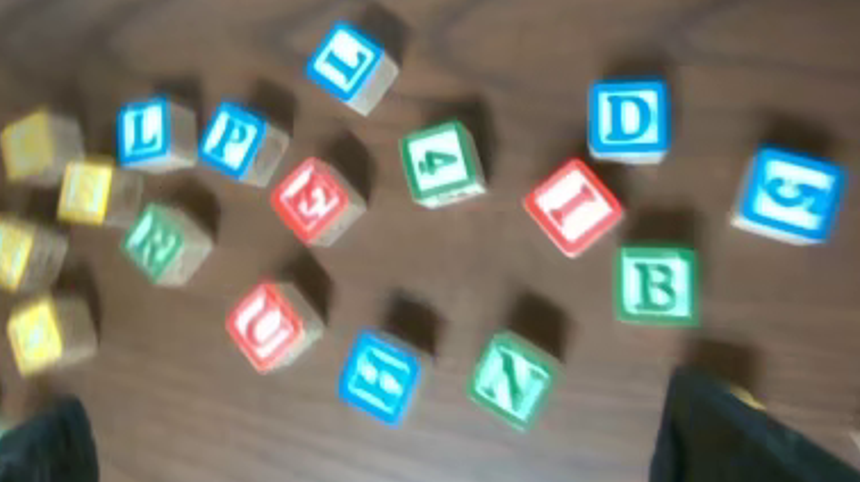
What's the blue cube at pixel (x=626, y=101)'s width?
About 31 millimeters, judging by the image.
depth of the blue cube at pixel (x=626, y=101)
The blue cube at pixel (x=626, y=101) sits about 308 millimeters away.
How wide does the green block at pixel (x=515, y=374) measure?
About 29 millimeters, judging by the image.
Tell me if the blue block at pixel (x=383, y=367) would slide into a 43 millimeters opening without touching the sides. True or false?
true
